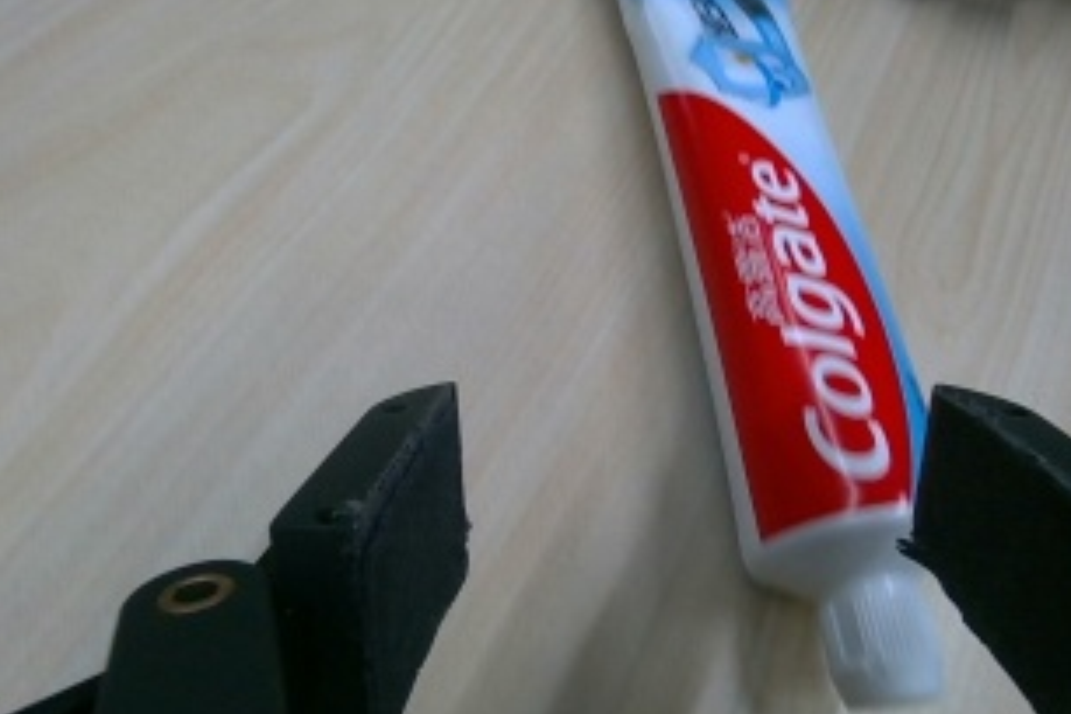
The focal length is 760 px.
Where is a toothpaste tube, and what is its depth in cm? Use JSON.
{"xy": [820, 411], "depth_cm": 13.6}
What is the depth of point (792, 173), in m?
0.158
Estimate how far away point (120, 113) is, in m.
0.171
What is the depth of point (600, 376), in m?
0.162
